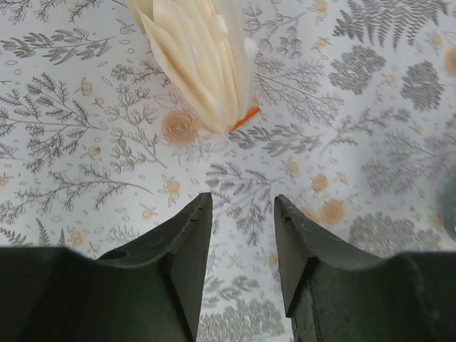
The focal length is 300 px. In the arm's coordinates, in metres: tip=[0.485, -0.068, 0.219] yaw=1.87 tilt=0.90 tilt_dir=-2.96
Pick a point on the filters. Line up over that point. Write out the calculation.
Filters: at (202, 55)
Going straight down, the gripper lands at: (218, 182)
Gap right in the image ~ -0.022 m
Gap up in the image ~ 0.106 m
Image right, in the arm's axes = (cos(yaw), sin(yaw)) = (cos(1.87), sin(1.87)) = (-0.295, 0.956)
Image up, in the arm's axes = (-sin(yaw), cos(yaw)) = (-0.956, -0.295)
Move = gap right * image right + gap up * image up = -0.022 * (-0.295, 0.956) + 0.106 * (-0.956, -0.295) = (-0.095, -0.052) m
Goal = tip + move = (0.485, -0.068) + (-0.095, -0.052) = (0.390, -0.120) m
Length of the move = sqrt((-0.095)**2 + (-0.052)**2) = 0.108 m
Lined up before the move (within 0.02 m)? 0.108 >= 0.02, so no
